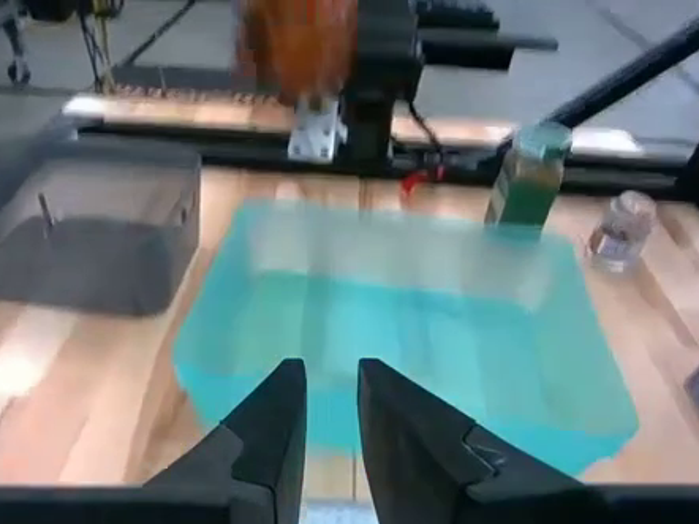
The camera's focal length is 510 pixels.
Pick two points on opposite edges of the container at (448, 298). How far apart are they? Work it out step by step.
Actual span ~ 25.1 cm
Opposite edges: (190, 314), (610, 356)
Span in pixels = sqrt((610 - 190)**2 + (356 - 314)**2) = 422 px
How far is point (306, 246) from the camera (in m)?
0.46
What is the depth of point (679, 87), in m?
3.09
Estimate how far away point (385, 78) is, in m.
0.49
